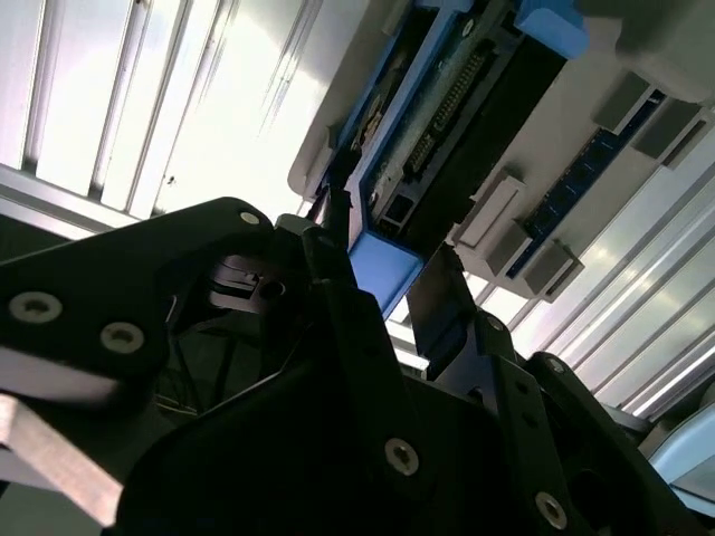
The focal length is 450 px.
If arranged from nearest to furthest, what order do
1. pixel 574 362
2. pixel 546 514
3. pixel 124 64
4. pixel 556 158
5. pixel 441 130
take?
pixel 546 514, pixel 441 130, pixel 124 64, pixel 556 158, pixel 574 362

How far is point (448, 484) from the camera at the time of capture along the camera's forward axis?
0.228 ft

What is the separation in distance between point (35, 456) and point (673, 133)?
1.046 feet

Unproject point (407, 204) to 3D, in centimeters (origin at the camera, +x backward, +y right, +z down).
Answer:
(-13.1, 1.5, -1.8)

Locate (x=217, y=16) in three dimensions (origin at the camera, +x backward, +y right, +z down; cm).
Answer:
(-23.9, -7.5, -13.6)

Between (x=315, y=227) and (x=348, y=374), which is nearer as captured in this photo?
(x=348, y=374)

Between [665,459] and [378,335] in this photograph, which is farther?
[665,459]

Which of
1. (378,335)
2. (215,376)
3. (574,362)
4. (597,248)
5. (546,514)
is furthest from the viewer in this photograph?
(215,376)

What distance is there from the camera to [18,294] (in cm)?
6.2

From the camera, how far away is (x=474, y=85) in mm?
114

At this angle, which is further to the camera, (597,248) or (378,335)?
(597,248)

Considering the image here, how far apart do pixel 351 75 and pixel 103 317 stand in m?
0.224

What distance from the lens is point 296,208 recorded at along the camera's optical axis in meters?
0.300

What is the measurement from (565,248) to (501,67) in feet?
0.748

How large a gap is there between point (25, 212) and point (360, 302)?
29.7 cm

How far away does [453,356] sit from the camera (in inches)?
4.73

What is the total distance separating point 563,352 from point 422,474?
364mm

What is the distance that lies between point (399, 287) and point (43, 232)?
28.3 cm

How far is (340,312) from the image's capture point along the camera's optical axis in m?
0.087

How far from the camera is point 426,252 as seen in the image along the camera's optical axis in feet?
0.454

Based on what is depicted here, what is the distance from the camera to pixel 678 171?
0.298 m

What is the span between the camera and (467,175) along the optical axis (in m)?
0.126

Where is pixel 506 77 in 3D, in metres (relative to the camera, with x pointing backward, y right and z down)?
(-0.112, 0.039, -0.048)
